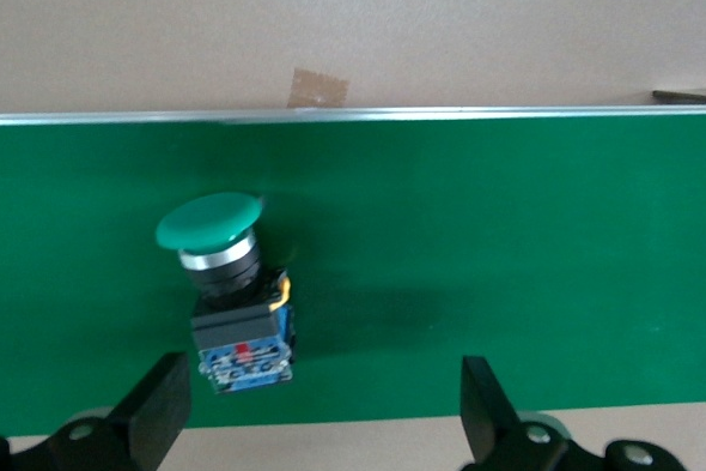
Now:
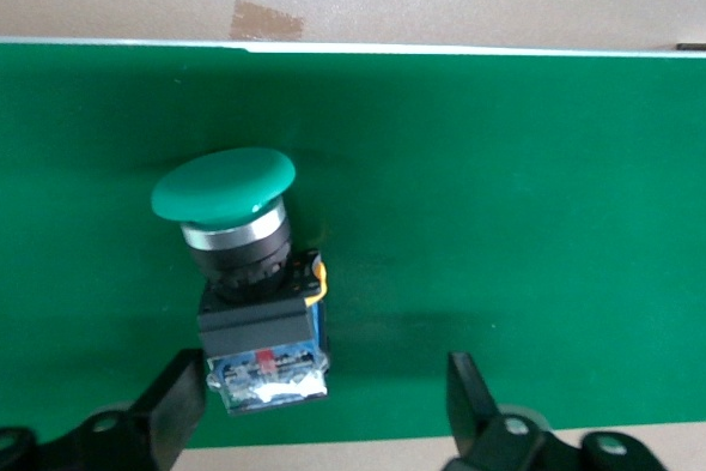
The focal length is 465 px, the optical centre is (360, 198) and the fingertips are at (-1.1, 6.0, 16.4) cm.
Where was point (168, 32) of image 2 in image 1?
[241, 95]
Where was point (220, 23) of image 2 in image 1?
[283, 86]
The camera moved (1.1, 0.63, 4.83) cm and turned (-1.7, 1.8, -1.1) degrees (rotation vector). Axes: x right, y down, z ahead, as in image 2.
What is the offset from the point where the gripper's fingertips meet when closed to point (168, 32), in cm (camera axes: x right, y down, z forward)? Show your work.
Same point in image 1: (241, 95)
Lens distortion: small
With the camera's turn undone = (241, 95) rotated by (1.7, -1.8, 1.1) degrees = (227, 77)
Disparity in x = 227 - 168 = 59 px
Pixels from centre = 227 - 360 = -133 px
Depth = (focal length × move right - pixels from centre × move ahead) / disparity = (465 × 1.1 - (-133) × 4.83) / 59 = (511.5 - (-642.39)) / 59 = 1153.89 / 59 = 19.6 cm
Right of the camera ≈ -8.2 cm
Down from the camera ≈ -7.0 cm
From the fingertips = (right, down, depth) - fingertips = (-8.2, -7.0, 19.6) - (-1.1, 6.0, 16.4) = (-7.1, -13.0, 3.2) cm
Is that point where the fingertips would close? no
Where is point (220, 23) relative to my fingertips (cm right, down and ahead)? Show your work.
Same point in image 1: (283, 86)
Lens distortion: small
With the camera's turn undone = (283, 86) rotated by (1.7, -1.8, 1.1) degrees = (270, 69)
Disparity in x = 270 - 220 = 50 px
Pixels from centre = 270 - 360 = -90 px
Depth = (focal length × move right - pixels from centre × move ahead) / disparity = (465 × 1.1 - (-90) × 4.83) / 50 = (511.5 - (-434.7)) / 50 = 946.2 / 50 = 18.9 cm
Right of the camera = (x - centre x) × depth / focal length = (220 - 360) × 18.9 / 465 = -5.7 cm
Down from the camera = (y - centre y) × depth / focal length = (23 - 198) × 18.9 / 465 = -7.1 cm
From the fingertips = (right, down, depth) - fingertips = (-5.7, -7.1, 18.9) - (-1.1, 6.0, 16.4) = (-4.6, -13.1, 2.5) cm
Is that point where the fingertips would close? no
